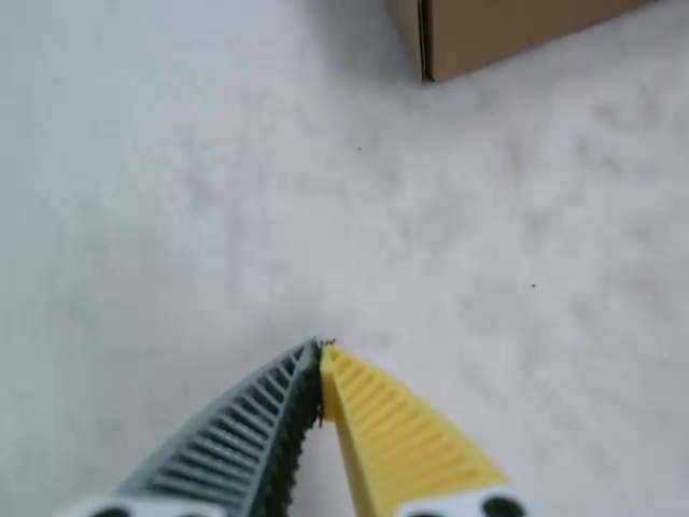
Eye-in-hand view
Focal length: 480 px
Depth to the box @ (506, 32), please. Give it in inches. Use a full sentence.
Along the camera's viewing axis, the box @ (506, 32) is 6.5 in out.
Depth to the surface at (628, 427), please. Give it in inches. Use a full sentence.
Along the camera's viewing axis, the surface at (628, 427) is 5.4 in out.
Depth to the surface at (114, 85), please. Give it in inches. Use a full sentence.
Along the camera's viewing axis, the surface at (114, 85) is 8.4 in out.
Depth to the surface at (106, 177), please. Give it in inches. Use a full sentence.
Along the camera's viewing axis, the surface at (106, 177) is 7.9 in out.
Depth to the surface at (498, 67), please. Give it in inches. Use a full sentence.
Along the camera's viewing axis, the surface at (498, 67) is 7.0 in out.
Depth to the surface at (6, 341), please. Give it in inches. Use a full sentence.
Along the camera's viewing axis, the surface at (6, 341) is 7.4 in out.
